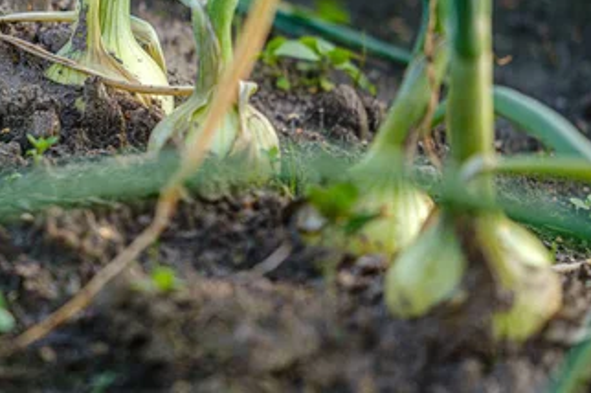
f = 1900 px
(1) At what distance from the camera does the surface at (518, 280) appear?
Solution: around 668 mm
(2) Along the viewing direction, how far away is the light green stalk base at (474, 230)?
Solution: around 668 mm
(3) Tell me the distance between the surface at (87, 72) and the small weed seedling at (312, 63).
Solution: around 222 mm
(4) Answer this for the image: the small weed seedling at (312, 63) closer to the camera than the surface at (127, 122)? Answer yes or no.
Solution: no
